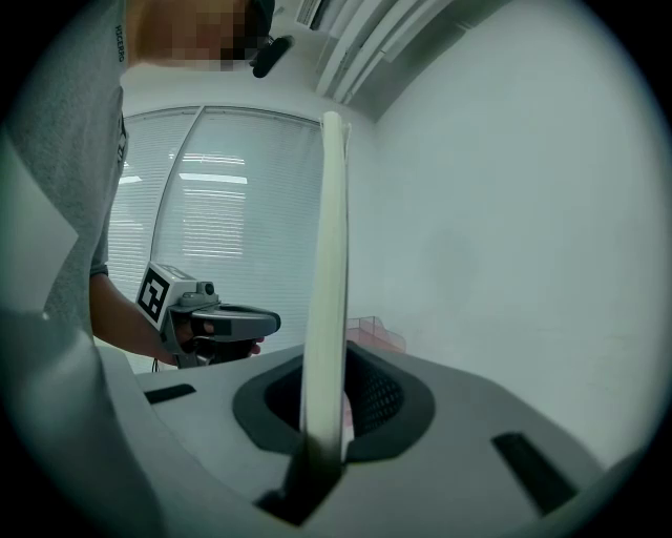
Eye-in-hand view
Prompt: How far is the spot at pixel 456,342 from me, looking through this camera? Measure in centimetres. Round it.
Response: I'd say 56 cm.

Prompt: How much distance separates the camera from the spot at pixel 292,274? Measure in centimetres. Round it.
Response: Estimated at 84 cm.

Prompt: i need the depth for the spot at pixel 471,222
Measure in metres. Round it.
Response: Roughly 0.53 m from the viewpoint.

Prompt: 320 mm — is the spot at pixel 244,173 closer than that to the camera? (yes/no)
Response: no

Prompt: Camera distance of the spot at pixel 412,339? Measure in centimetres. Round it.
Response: Close to 79 cm.

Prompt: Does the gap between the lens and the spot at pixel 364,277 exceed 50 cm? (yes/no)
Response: yes

